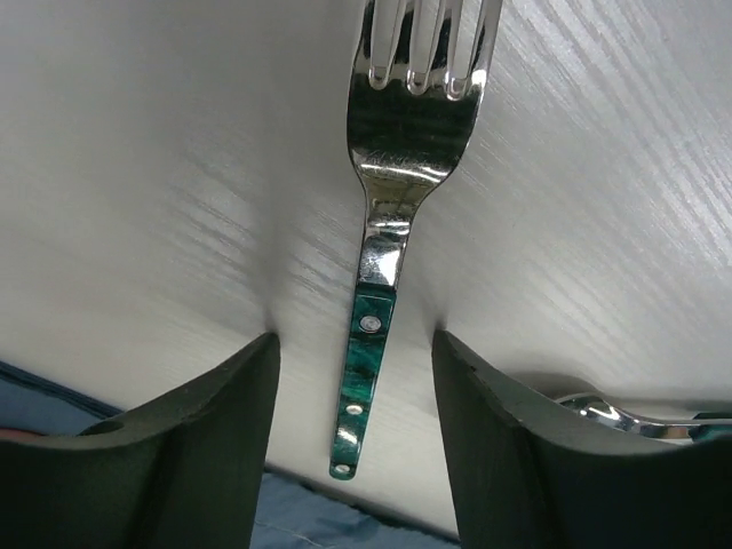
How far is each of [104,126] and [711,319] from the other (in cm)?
18.2

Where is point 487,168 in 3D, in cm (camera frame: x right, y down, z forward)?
(2.9, -2.7, 10.8)

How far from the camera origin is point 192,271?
0.128 m

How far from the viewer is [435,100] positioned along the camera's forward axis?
0.284 feet

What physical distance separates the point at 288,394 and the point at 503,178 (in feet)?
0.356

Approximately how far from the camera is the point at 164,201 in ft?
0.372

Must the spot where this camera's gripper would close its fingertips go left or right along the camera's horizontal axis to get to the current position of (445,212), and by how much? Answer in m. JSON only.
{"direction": "right", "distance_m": 0.024}

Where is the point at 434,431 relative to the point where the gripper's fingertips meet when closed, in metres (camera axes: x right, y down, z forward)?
(0.032, 0.043, 0.036)

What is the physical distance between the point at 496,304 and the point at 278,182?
74 mm

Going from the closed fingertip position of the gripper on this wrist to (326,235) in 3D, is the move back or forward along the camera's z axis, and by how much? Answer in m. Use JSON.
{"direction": "back", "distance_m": 0.028}

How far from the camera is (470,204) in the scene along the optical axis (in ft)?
0.376

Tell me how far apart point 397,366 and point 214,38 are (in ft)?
0.368

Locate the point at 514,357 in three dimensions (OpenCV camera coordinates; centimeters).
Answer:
(5.1, 2.7, 15.4)

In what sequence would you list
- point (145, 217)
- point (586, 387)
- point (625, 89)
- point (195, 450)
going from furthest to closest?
point (586, 387) > point (145, 217) > point (625, 89) > point (195, 450)

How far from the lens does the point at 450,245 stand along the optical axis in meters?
0.123

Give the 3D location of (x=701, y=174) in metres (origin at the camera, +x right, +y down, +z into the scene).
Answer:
(0.083, -0.026, 0.109)

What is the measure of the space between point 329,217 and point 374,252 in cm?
1.5

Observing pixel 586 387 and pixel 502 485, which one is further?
pixel 586 387

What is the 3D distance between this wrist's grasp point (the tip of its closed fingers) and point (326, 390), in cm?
2.9

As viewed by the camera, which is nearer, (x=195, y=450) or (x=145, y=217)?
(x=195, y=450)

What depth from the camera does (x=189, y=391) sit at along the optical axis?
93 millimetres

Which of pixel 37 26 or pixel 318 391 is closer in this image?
pixel 37 26

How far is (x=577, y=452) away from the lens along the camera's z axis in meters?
0.054

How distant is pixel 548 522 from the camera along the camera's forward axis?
6.1 cm

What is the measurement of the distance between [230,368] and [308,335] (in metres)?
0.041

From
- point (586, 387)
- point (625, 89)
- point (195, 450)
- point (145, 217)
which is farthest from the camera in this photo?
point (586, 387)

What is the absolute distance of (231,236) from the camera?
4.75 inches
